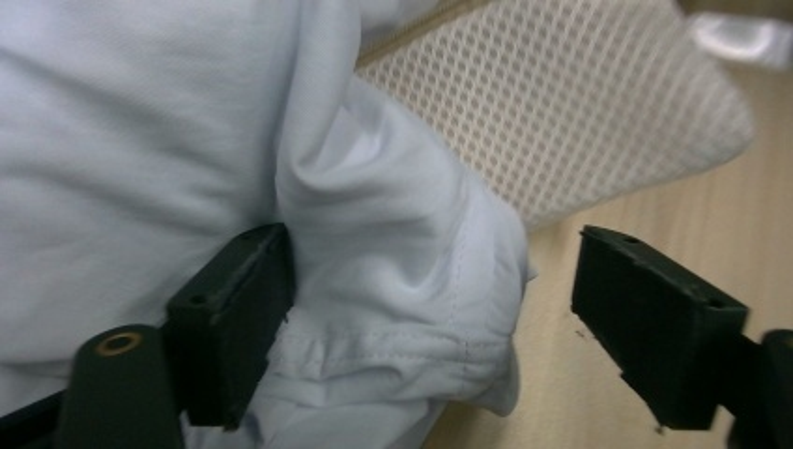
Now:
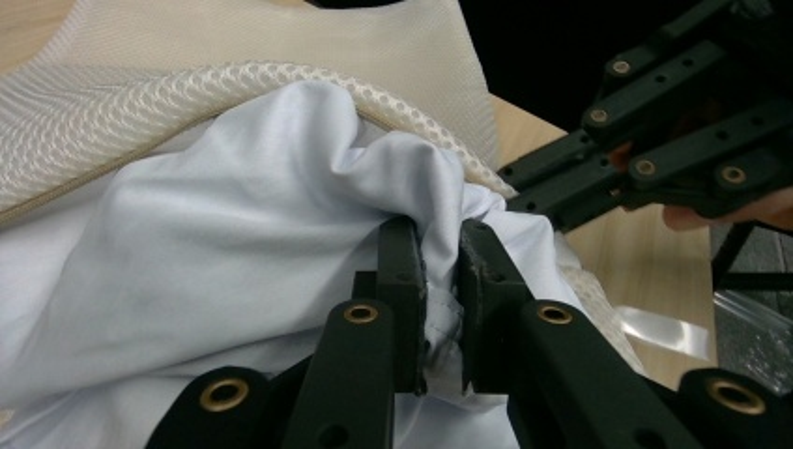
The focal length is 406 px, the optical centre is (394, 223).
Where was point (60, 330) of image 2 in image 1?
out of view
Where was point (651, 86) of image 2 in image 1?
out of view
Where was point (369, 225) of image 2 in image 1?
moved
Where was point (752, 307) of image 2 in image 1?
out of view
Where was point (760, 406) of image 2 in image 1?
on the gripper
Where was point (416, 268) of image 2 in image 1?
on the gripper
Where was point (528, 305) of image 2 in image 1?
on the gripper
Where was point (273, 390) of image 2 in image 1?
on the gripper
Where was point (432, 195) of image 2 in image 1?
moved
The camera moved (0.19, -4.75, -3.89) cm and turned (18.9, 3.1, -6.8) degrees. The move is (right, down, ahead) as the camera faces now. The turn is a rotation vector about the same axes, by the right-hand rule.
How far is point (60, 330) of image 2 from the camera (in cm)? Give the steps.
Match in image 1: out of view, so can't triangulate
Estimated depth ≈ 9.9 cm
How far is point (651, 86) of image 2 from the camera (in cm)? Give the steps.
Match in image 1: out of view, so can't triangulate
Estimated depth ≈ 13.5 cm
